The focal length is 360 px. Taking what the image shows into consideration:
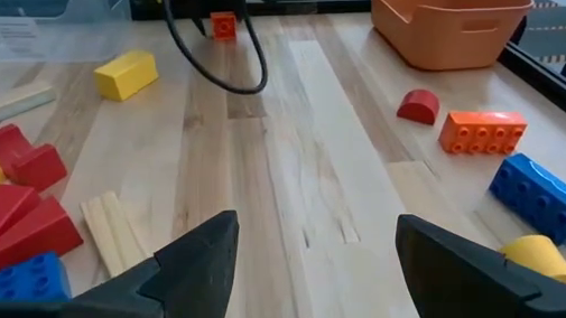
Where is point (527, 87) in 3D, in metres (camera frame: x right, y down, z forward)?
(0.286, -0.083, 0.422)

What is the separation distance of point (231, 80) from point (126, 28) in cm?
19.3

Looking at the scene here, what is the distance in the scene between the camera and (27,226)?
0.22 metres

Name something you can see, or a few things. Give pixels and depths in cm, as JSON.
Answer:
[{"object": "tub", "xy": [24, 7], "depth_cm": 52.9}]

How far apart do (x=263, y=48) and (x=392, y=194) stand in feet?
0.96

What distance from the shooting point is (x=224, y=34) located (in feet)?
1.70

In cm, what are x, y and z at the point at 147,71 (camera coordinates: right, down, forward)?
(-15.1, -9.8, 40.8)

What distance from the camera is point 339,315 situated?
8.37 inches

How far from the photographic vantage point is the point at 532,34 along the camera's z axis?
2650mm

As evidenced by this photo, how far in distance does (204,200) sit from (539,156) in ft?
0.98

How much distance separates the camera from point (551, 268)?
0.22 metres

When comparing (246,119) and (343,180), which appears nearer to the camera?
(343,180)

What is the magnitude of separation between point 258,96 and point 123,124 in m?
0.14

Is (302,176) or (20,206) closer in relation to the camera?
(20,206)

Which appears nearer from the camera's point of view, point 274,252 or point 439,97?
point 274,252

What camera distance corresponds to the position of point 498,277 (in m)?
0.07

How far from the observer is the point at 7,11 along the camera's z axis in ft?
1.69

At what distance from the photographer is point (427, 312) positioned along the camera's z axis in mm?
87
